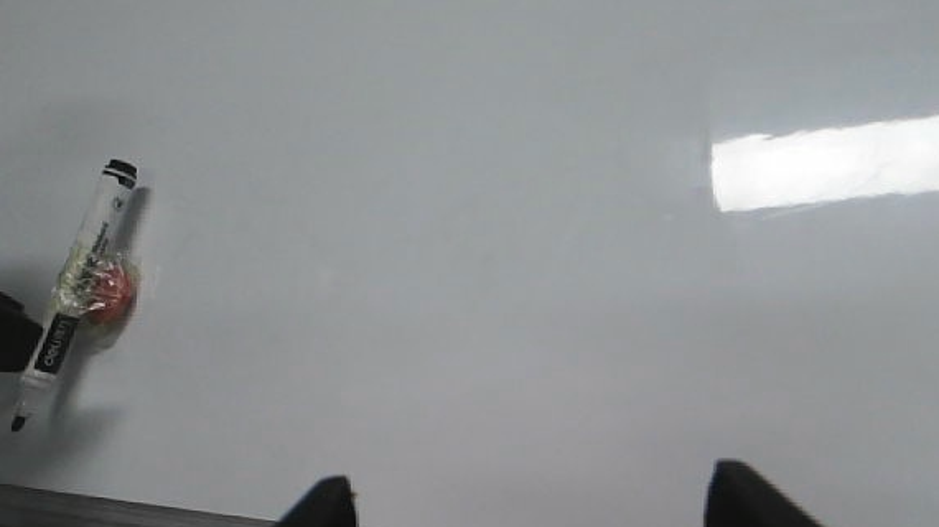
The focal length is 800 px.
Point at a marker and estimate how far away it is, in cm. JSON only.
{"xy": [73, 292], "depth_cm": 39.5}
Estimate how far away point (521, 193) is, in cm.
34.0
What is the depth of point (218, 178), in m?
0.408
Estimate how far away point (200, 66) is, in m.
0.433
